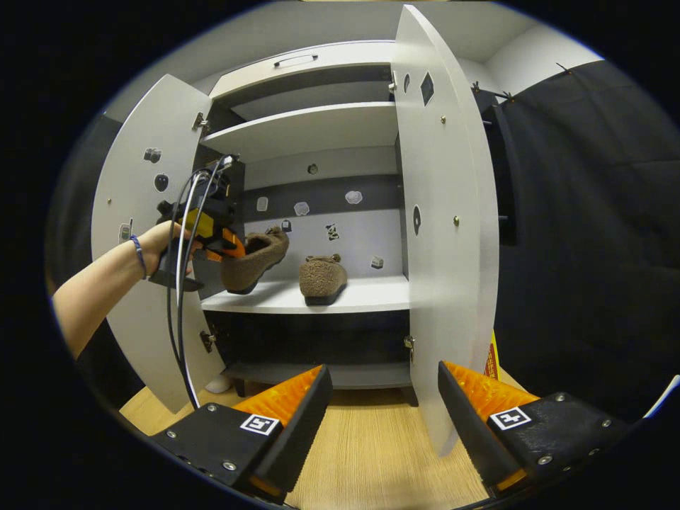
- If you measured straight from the point at (x=550, y=270) to the point at (x=535, y=346) with a ruler, what would you get?
A. 144.6 centimetres
B. 76.6 centimetres
C. 21.5 centimetres
D. 40.6 centimetres
- D
- Does the point at (x=295, y=421) or the point at (x=316, y=104) sit farther from the camera?
A. the point at (x=295, y=421)
B. the point at (x=316, y=104)
- B
- What's the range from the camera to the point at (x=219, y=333)?
A. 51.2 centimetres
B. 89.7 centimetres
C. 29.2 centimetres
- A
- Say the depth of the point at (x=486, y=335).
A. 12.6 centimetres
B. 5.9 centimetres
- A
- Depth reading at the point at (x=227, y=257)?
A. 41.4 centimetres
B. 21.2 centimetres
- A
- How far is the point at (x=535, y=346) from me, looking through this camera?
A. 64.5 centimetres
B. 105.8 centimetres
- A
- What's the range from the camera to the point at (x=550, y=270)?
A. 62.3 centimetres
B. 34.6 centimetres
C. 19.2 centimetres
D. 112.1 centimetres
- A
